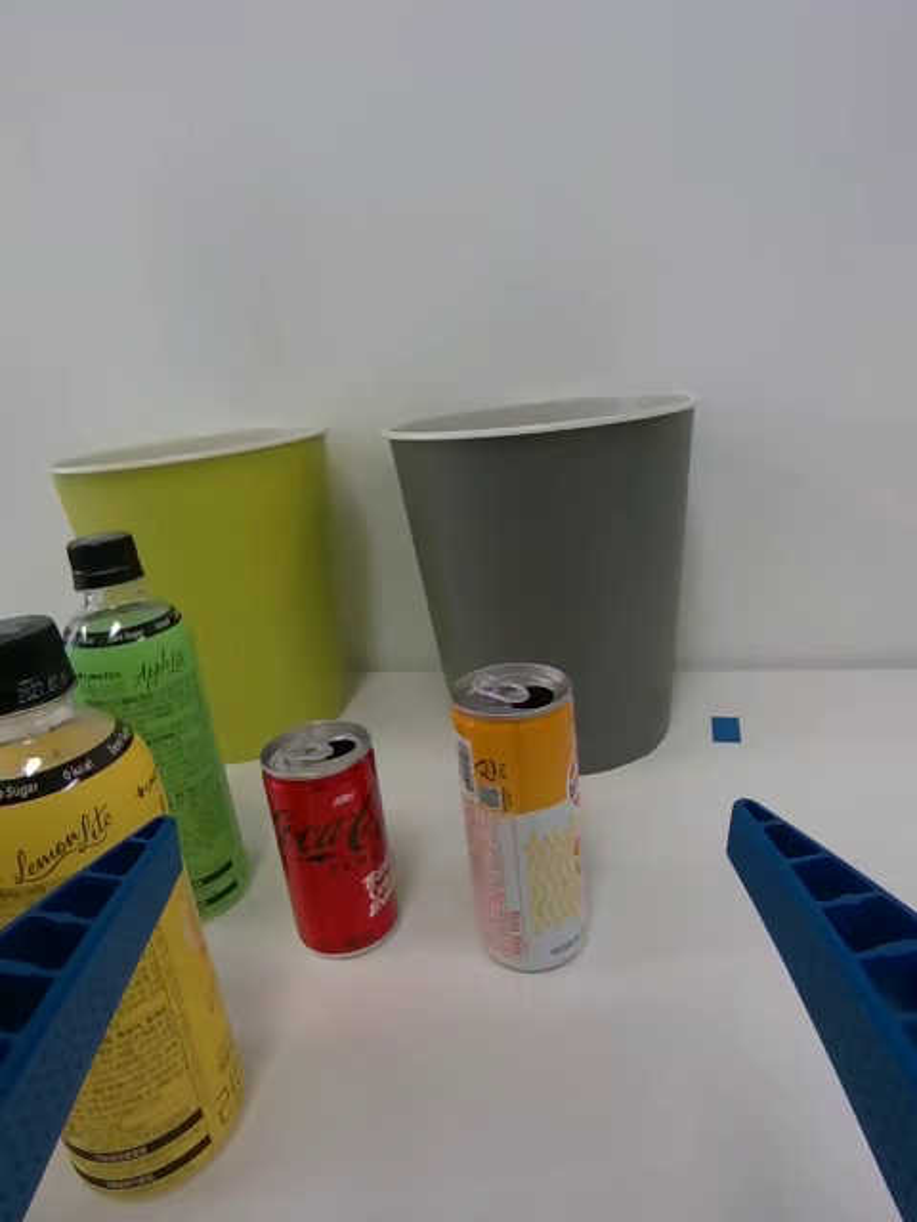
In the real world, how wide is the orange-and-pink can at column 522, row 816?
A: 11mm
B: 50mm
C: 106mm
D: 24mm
B

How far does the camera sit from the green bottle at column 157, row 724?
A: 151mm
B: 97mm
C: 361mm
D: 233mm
C

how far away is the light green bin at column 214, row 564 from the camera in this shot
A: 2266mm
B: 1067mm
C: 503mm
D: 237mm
C

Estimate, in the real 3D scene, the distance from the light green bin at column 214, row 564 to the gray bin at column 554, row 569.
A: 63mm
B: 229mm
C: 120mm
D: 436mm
B

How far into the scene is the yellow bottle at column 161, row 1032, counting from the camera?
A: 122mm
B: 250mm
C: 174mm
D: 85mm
B

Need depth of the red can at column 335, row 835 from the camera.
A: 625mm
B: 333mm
B

